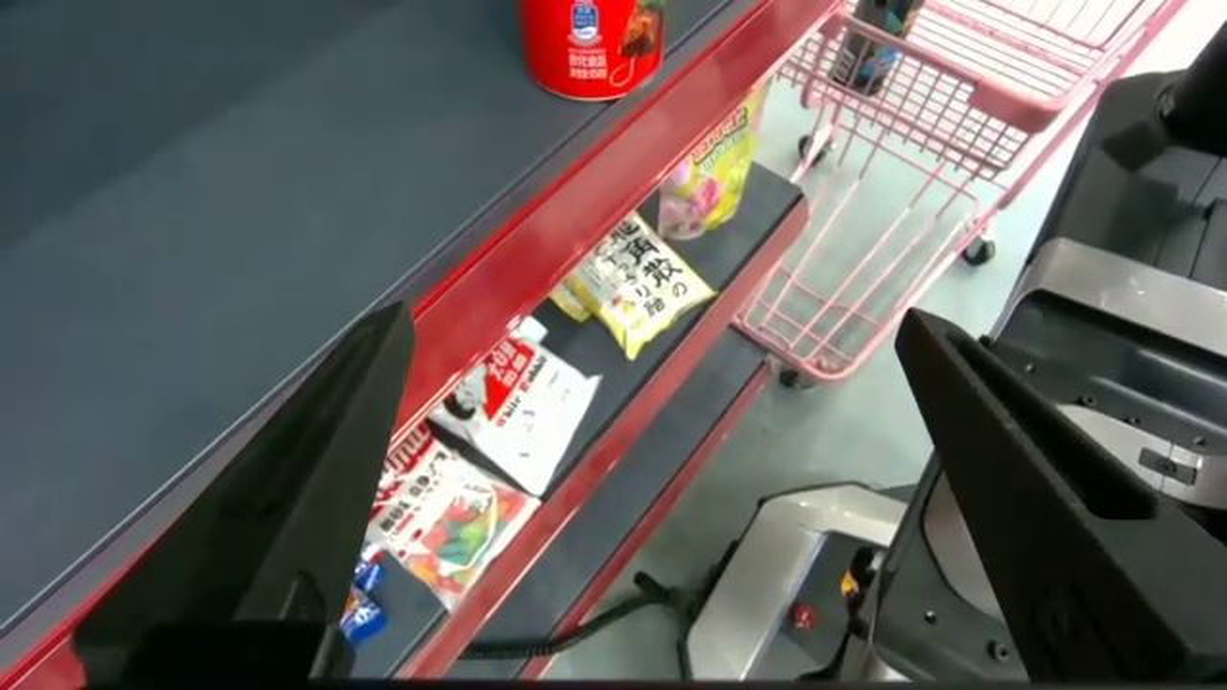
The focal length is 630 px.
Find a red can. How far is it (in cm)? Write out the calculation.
Position in the image: (595, 39)
Opposite edges: (526, 50), (662, 50)
Apparent size = 662 − 526 = 136 px
Actual size ≈ 5.9 cm
Distance = focal length × actual size / apparent size = 630 × 5.9 / 136 = 27.3 cm
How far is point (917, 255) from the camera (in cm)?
134.6
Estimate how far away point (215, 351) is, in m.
0.224
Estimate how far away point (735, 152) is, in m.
0.710
